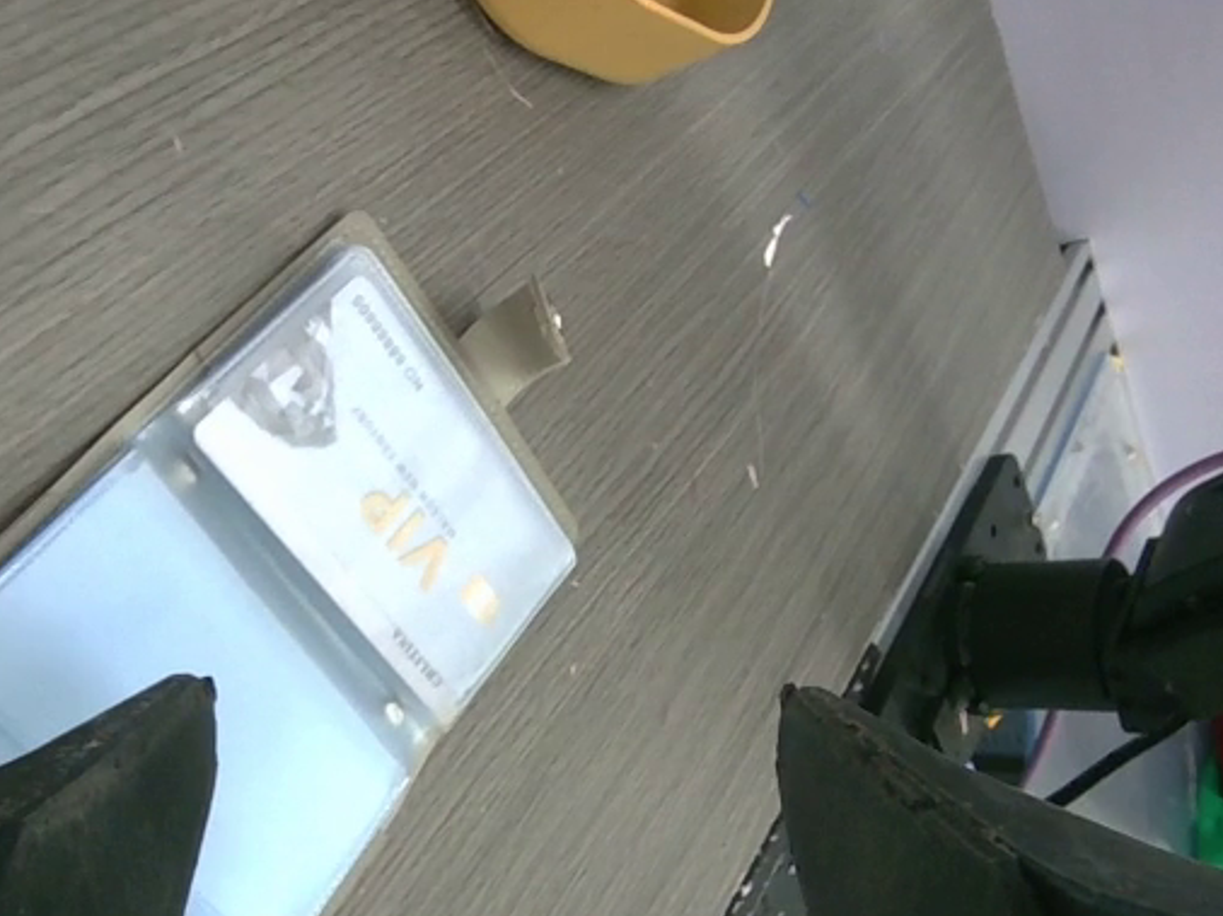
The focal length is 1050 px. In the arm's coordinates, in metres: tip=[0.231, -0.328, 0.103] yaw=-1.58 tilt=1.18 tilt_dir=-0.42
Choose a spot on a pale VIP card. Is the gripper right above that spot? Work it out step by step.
Pale VIP card: at (390, 482)
Spot straight below the gripper: (197, 704)
Error right in the image ≈ 0.036 m
Error up in the image ≈ 0.049 m
Image right, in the arm's axes = (cos(yaw), sin(yaw)) = (cos(-1.58), sin(-1.58)) = (-0.009, -1.000)
Image up, in the arm's axes = (-sin(yaw), cos(yaw)) = (1.000, -0.009)
Move = error right * image right + error up * image up = 0.036 * (-0.009, -1.000) + 0.049 * (1.000, -0.009) = (0.049, -0.036) m
Goal = tip + move = (0.231, -0.328) + (0.049, -0.036) = (0.280, -0.364) m
Length of the move = sqrt(0.049^2 + (-0.036)^2) = 0.061 m
Lined up (within 0.02 m)? 0.061 >= 0.02, so no
